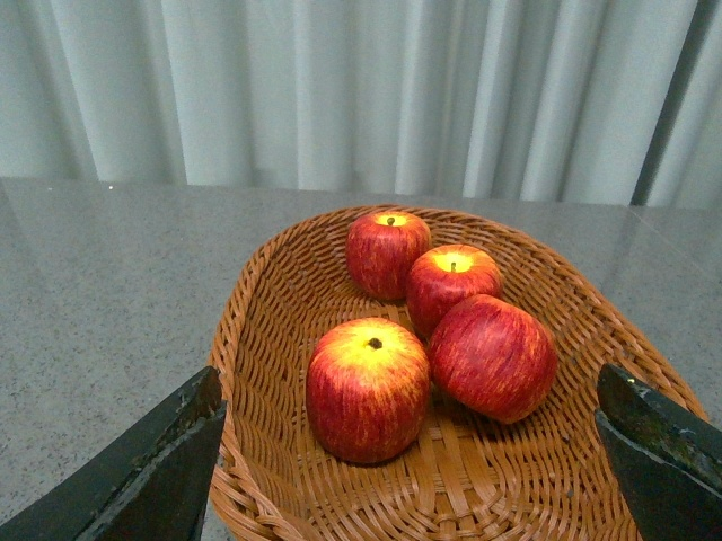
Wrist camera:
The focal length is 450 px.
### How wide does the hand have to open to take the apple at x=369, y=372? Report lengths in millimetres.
64 mm

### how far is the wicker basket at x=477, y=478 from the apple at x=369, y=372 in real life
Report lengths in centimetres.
8.4 cm

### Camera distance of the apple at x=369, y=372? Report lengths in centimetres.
22.1 cm

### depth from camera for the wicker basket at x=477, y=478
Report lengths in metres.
0.236 m

